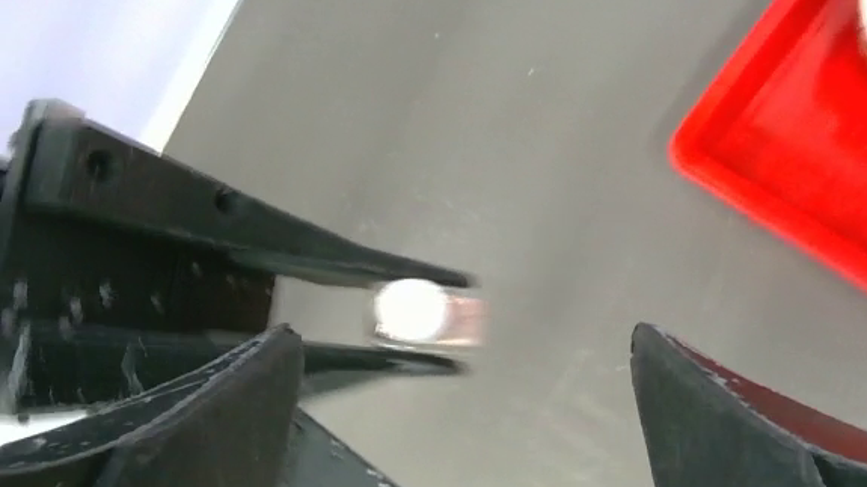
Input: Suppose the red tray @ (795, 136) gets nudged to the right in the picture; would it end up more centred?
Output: no
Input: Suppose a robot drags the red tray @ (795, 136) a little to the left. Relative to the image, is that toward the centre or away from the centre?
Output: toward the centre
